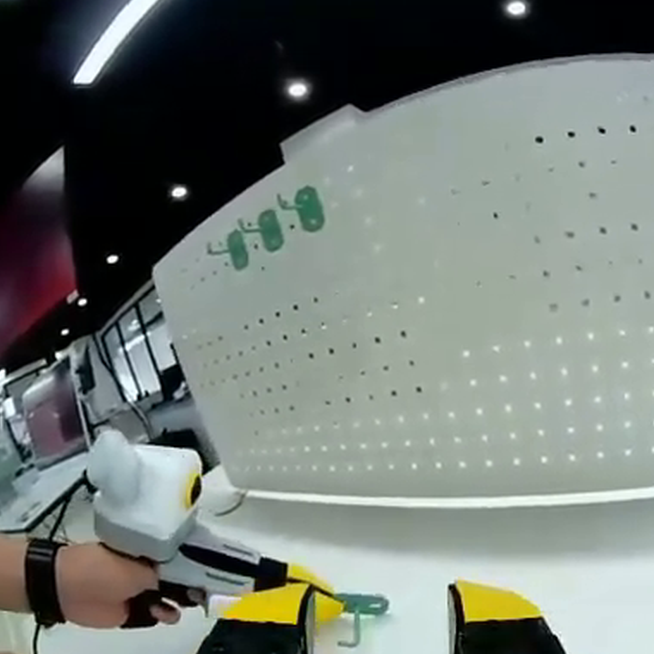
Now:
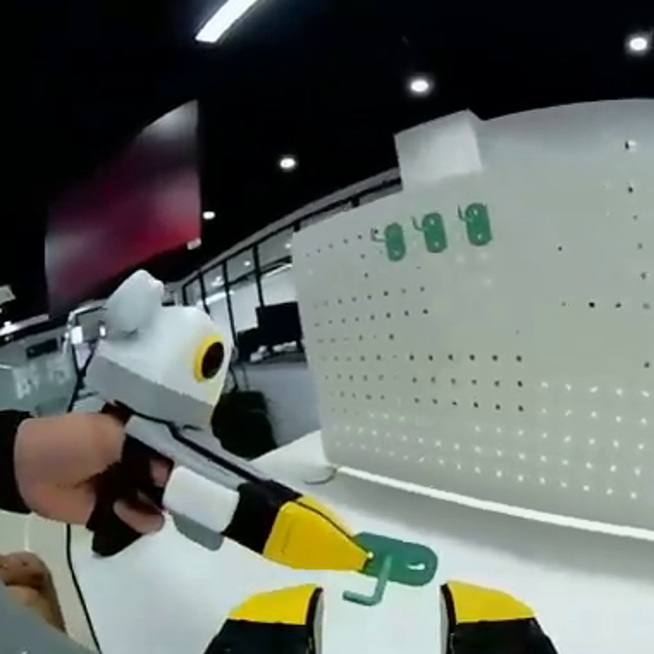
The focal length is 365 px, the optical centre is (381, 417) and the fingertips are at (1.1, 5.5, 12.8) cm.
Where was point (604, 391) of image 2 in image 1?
[510, 348]
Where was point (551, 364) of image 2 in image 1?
[443, 333]
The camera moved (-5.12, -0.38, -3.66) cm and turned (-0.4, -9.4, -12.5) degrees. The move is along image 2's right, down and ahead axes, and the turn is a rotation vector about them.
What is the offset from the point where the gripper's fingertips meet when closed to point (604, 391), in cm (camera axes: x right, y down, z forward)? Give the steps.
Match in image 1: (510, 348)
Lens distortion: too large to triangulate
Depth by eye ≈ 29.1 cm
Right of the camera ≈ 20.7 cm
Down from the camera ≈ -2.4 cm
From the fingertips = (right, down, depth) − fingertips = (20.7, -2.4, 29.1) − (1.1, 5.5, 12.8) = (19.6, -7.9, 16.3) cm
If I closed now, would that point be between the fingertips? no
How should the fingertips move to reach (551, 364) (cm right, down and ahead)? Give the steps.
Match in image 1: (443, 333)
Lens distortion: too large to triangulate
Depth by eye ≈ 31.8 cm
Right of the camera ≈ 16.2 cm
Down from the camera ≈ -5.1 cm
From the fingertips = (right, down, depth) − fingertips = (16.2, -5.1, 31.8) − (1.1, 5.5, 12.8) = (15.1, -10.6, 19.0) cm
If I closed now, would that point be between the fingertips? no
